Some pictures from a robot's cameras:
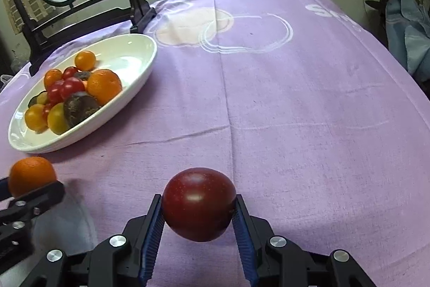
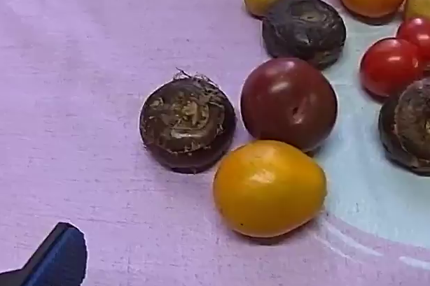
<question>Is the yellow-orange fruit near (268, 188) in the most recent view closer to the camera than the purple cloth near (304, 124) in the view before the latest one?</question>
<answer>Yes.</answer>
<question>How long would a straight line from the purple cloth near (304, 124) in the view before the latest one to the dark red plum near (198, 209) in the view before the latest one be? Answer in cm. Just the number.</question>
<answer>13.2</answer>
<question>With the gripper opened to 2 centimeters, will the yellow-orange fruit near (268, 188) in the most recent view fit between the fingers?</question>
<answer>No.</answer>
